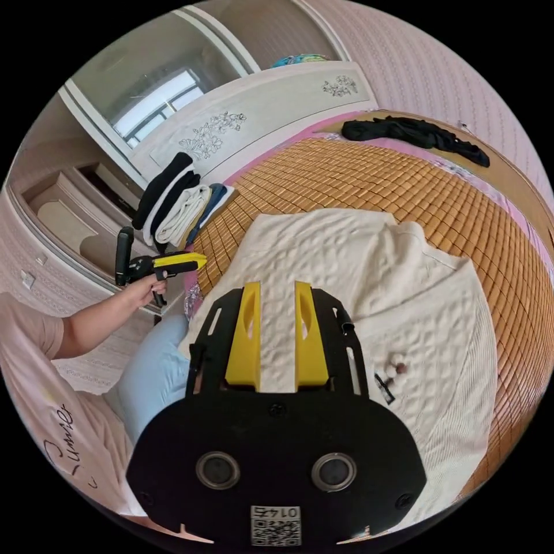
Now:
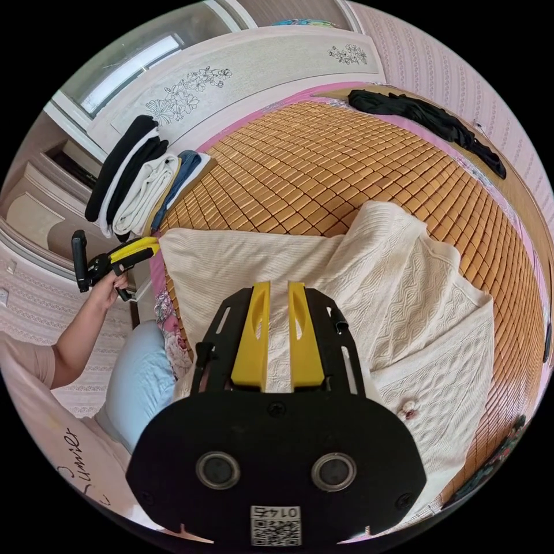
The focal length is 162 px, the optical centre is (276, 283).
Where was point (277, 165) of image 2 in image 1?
[284, 192]
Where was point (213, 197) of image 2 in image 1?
[237, 217]
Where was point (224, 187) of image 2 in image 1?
[245, 210]
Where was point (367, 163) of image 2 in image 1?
[349, 181]
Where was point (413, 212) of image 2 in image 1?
[383, 209]
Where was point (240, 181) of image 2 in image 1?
[257, 205]
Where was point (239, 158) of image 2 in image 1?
[256, 189]
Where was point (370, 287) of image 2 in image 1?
[345, 261]
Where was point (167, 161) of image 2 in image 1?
[201, 190]
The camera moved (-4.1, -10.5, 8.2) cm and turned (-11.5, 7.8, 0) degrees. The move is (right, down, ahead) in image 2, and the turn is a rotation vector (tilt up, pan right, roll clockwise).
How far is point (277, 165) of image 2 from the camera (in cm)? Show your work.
Same point in image 1: (284, 192)
Lens distortion: too large to triangulate
Depth by eye ≈ 34.8 cm
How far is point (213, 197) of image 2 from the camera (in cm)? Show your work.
Same point in image 1: (237, 217)
Lens distortion: too large to triangulate
Depth by eye ≈ 38.5 cm
